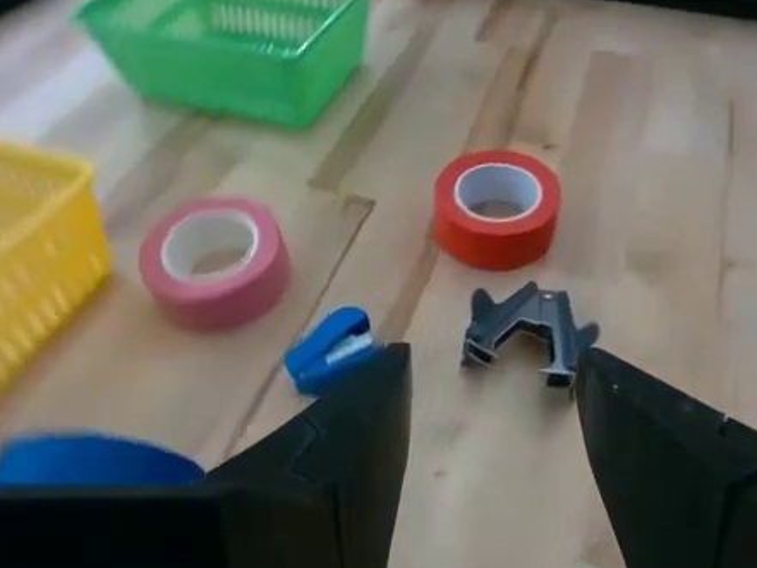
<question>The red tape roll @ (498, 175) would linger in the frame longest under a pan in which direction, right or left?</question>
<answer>right</answer>
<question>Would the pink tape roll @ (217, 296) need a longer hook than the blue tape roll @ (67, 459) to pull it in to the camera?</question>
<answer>yes</answer>
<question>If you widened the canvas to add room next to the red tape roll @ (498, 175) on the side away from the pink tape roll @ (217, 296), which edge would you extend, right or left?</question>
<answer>right</answer>
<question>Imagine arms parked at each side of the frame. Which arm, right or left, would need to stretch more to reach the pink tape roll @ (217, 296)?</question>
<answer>right</answer>
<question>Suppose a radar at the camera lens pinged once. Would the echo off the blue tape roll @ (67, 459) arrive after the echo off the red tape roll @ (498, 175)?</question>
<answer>no</answer>
